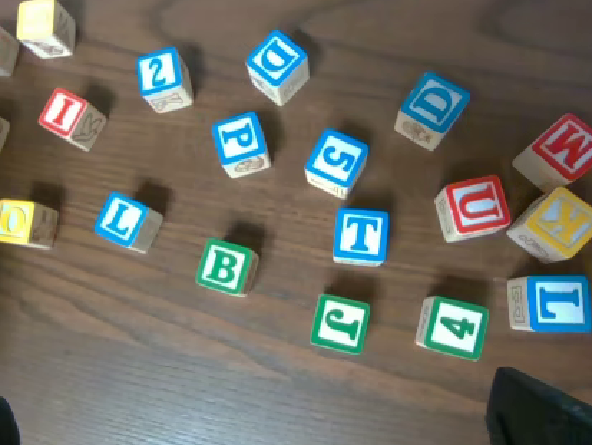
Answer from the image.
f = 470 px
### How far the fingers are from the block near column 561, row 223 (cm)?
24.7 centimeters

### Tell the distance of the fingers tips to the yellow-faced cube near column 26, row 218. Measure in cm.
27.7 centimeters

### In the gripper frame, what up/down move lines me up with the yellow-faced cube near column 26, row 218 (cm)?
down 4.2 centimeters

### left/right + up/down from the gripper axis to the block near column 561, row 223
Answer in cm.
right 17.9 centimeters, down 2.0 centimeters

